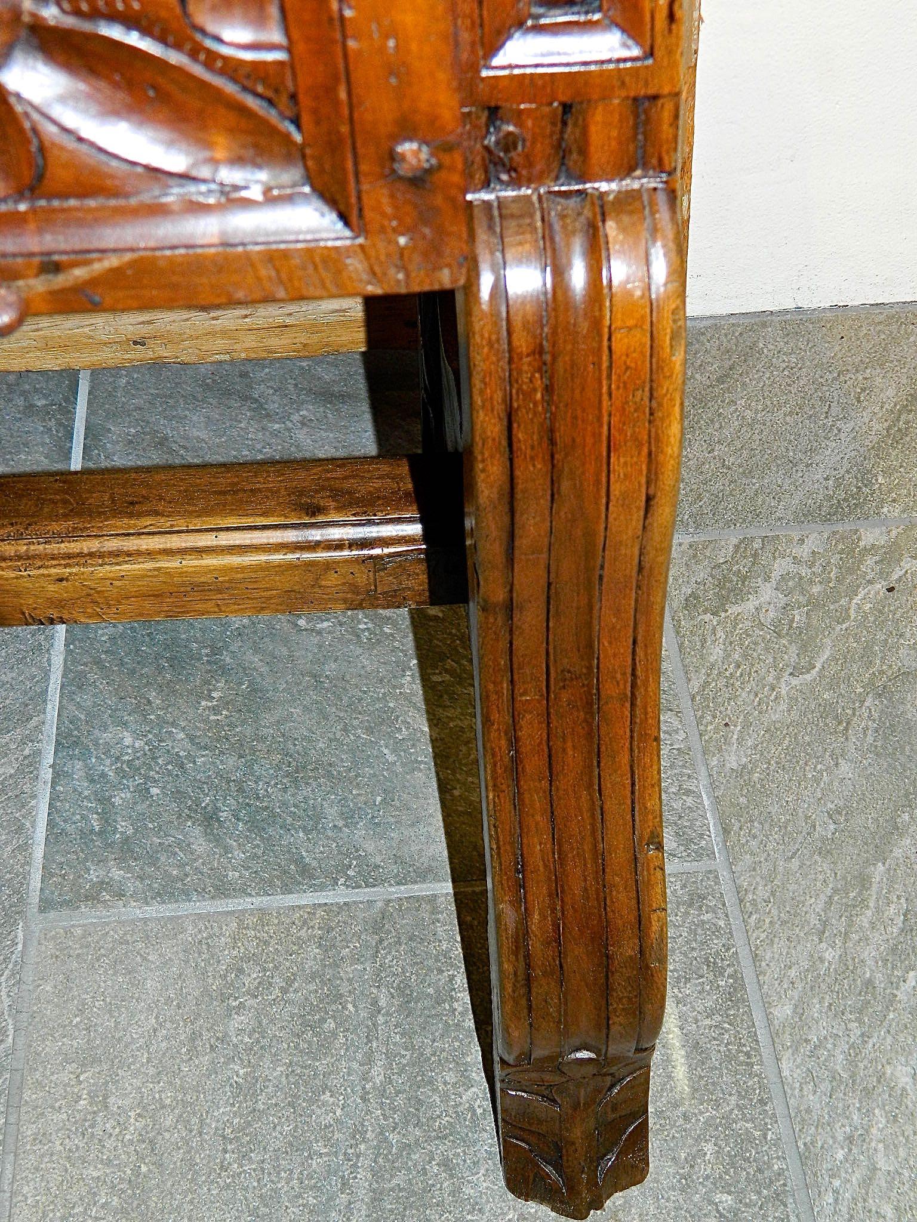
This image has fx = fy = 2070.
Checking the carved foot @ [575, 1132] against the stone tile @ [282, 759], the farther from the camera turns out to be the stone tile.
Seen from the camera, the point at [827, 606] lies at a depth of 135 centimeters.
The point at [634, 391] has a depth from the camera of 82 centimeters.
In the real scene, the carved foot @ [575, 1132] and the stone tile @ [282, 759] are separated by 34 centimeters, point to point.
